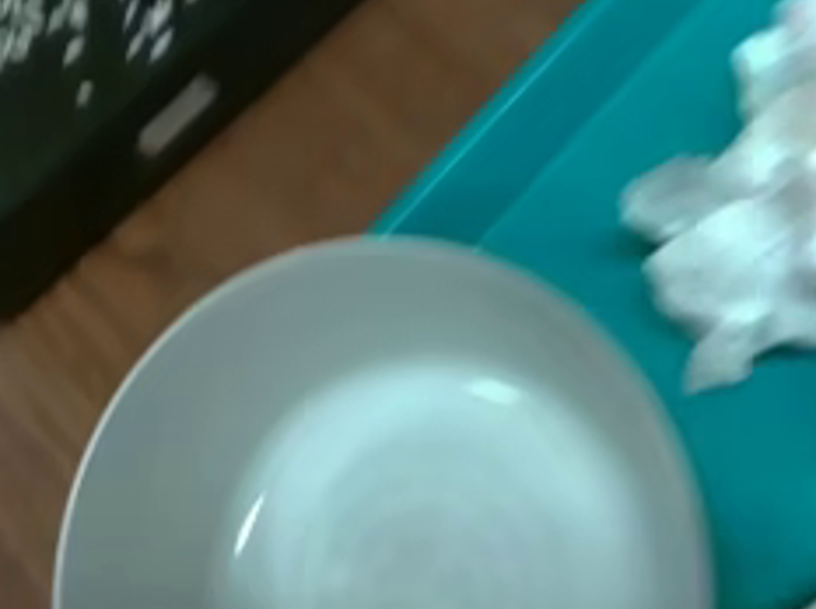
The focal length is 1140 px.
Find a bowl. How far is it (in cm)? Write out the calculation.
Position in the image: (386, 554)
Opposite edges: (68, 512), (698, 512)
Span in the image = 698 - 68 = 630 px
True span ≈ 11.7 cm
Distance = focal length · true span / span in the image = 1140 · 11.7 / 630 = 21.2 cm
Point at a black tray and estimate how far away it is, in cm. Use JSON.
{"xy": [61, 162], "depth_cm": 27.0}
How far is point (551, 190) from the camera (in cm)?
26.0
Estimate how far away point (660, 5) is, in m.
0.262
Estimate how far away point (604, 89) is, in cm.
26.2
